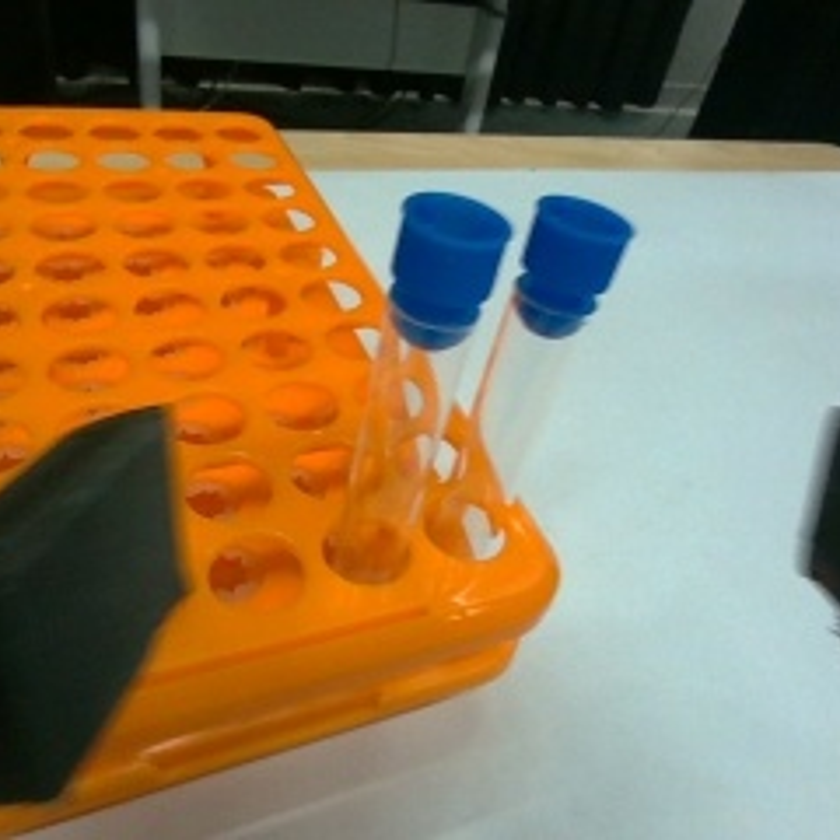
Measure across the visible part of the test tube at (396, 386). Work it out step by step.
Actual size: about 1.5 cm
Opposite edges: (367, 380), (452, 399)
Size in pixels = sqrt((452 - 367)^2 + (399 - 380)^2) = 87 px
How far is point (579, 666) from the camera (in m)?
0.200
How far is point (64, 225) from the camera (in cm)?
22.7
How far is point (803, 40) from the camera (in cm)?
126.8
